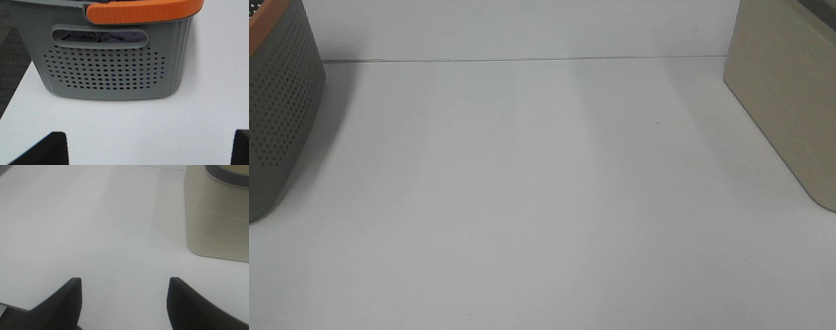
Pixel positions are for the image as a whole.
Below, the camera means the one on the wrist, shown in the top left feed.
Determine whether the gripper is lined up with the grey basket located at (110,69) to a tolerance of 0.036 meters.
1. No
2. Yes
1
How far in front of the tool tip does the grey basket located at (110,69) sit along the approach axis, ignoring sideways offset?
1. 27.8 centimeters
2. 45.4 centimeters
1
